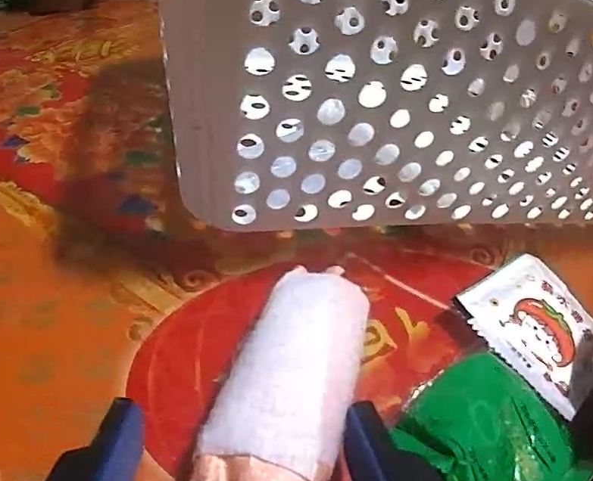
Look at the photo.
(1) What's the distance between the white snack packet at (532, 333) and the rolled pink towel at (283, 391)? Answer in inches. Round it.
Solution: around 4 inches
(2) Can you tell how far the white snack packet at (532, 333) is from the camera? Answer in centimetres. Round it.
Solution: around 16 centimetres
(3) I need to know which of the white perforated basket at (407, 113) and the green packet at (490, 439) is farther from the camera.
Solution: the white perforated basket
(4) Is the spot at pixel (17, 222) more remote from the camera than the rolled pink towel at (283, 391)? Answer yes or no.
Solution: yes
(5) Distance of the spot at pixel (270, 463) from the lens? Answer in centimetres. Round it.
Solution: around 10 centimetres
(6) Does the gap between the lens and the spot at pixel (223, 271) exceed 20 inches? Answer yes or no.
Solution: no
